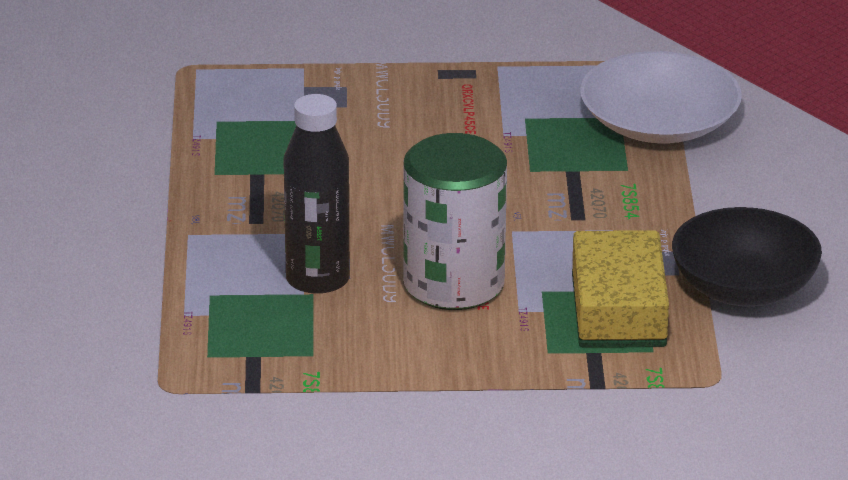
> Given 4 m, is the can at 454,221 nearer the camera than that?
yes
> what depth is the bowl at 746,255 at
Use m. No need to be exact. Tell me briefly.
I'd estimate 2.6 m.
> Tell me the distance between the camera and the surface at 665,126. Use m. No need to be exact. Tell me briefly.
Around 2.8 m.
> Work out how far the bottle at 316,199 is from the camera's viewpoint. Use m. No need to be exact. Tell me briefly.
That's 2.6 m.
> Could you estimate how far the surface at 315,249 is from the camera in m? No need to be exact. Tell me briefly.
I'd estimate 2.6 m.
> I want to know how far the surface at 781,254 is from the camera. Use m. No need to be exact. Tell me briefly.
About 2.6 m.
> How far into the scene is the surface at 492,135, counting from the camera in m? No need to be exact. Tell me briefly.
It's 2.8 m away.
